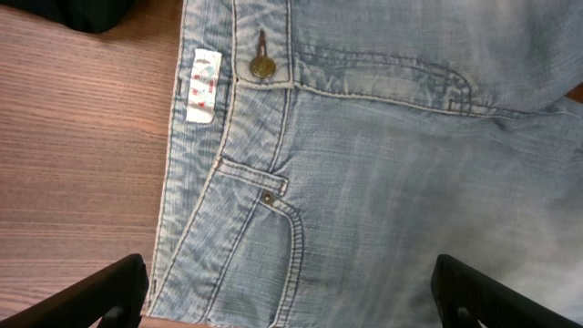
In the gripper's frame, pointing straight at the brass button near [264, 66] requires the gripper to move up.
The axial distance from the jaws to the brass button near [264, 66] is 15.0 centimeters.
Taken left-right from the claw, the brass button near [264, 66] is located 1.9 centimeters to the left.
